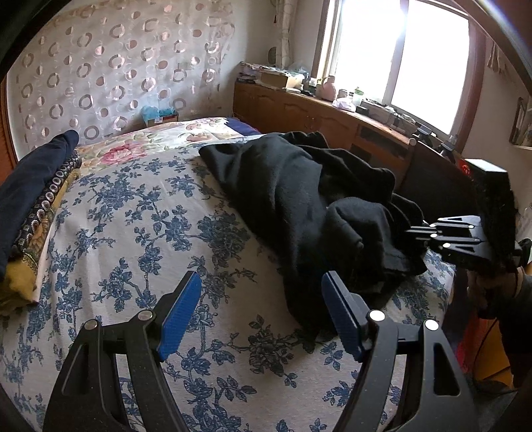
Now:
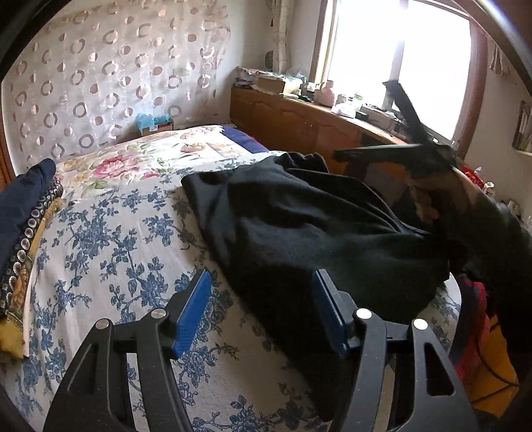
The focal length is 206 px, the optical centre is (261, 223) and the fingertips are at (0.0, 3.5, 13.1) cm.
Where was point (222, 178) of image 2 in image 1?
[235, 149]
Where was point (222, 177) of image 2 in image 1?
[235, 149]
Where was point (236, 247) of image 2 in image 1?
[252, 195]
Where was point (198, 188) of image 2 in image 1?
[216, 154]
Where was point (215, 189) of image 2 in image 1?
[229, 157]
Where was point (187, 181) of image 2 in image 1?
[205, 150]
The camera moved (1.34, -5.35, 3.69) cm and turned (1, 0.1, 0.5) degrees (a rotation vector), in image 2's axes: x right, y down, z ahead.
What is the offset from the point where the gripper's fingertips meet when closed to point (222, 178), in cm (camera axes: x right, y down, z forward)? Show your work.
Match in image 1: (235, 149)
Lens distortion: too large to triangulate
Depth by eye ≈ 29.6 cm
Right of the camera ≈ -5.8 cm
Down from the camera ≈ -6.6 cm
Offset = (right, down, depth) − fingertips = (-5.8, -6.6, 29.6) − (0.0, 3.5, 13.1) = (-5.8, -10.1, 16.5) cm
Between the fingers? no
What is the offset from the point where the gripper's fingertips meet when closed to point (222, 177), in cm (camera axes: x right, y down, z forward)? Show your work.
Match in image 1: (235, 149)
Lens distortion: too large to triangulate
Depth by eye ≈ 29.7 cm
Right of the camera ≈ -5.8 cm
Down from the camera ≈ -6.8 cm
Offset = (right, down, depth) − fingertips = (-5.8, -6.8, 29.7) − (0.0, 3.5, 13.1) = (-5.8, -10.3, 16.6) cm
Between the fingers? no
